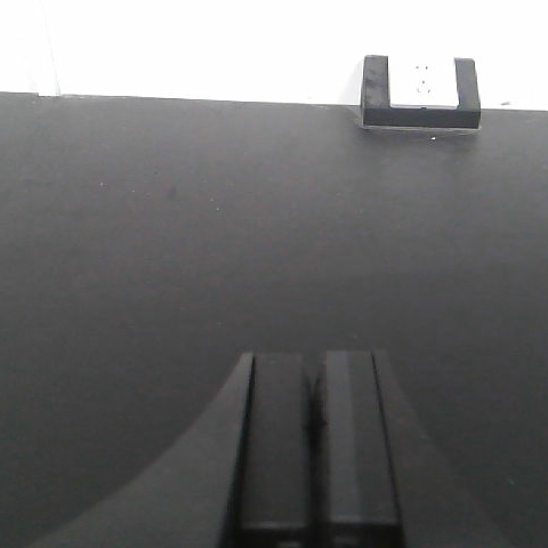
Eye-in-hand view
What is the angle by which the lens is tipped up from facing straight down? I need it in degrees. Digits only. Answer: 57
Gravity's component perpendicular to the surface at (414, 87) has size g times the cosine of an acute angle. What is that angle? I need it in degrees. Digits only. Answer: 35
